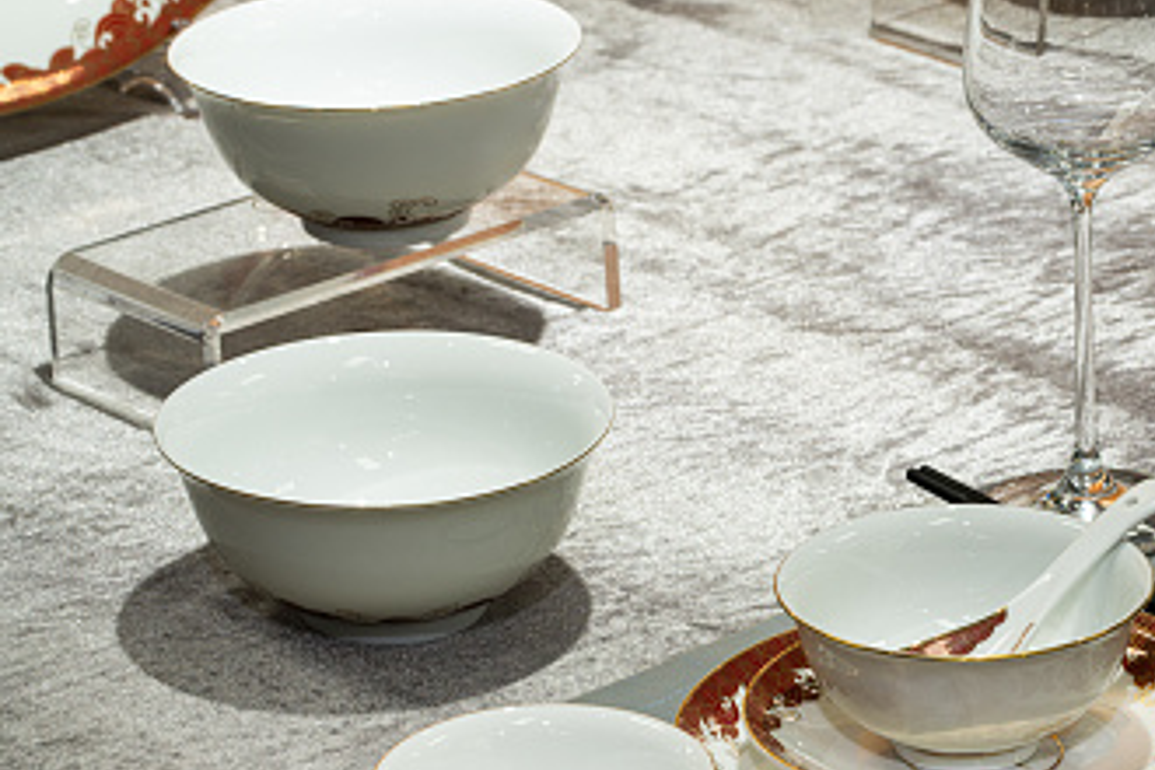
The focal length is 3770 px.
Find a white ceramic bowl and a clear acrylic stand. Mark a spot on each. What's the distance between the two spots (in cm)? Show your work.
White ceramic bowl: pixel (386, 470), depth ≈ 131.2 cm
Clear acrylic stand: pixel (285, 278), depth ≈ 151.0 cm
Difference in the image plane ≈ 10.6 cm
Depth difference = 151.0 - 131.2 = 19.8 cm
Straight-line distance = √(difference in the image plane² + depth difference²) = √(10.6² + 19.8²) = 22.5 cm
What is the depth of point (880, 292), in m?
1.597
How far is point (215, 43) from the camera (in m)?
1.538
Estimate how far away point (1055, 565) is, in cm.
112.5
